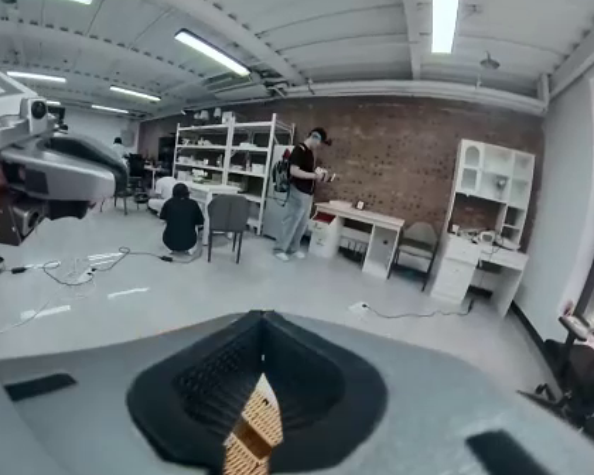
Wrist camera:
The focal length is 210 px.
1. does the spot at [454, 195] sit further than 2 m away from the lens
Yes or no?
yes
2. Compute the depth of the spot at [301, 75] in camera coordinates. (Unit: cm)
317.2 cm, roughly.
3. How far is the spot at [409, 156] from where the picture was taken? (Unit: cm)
Approximately 283.1 cm.
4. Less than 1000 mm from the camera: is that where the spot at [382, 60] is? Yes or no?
no
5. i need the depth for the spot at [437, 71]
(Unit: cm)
The spot at [437, 71] sits about 225.1 cm away.
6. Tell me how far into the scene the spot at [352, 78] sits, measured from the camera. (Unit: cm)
Somewhere near 306.5 cm.
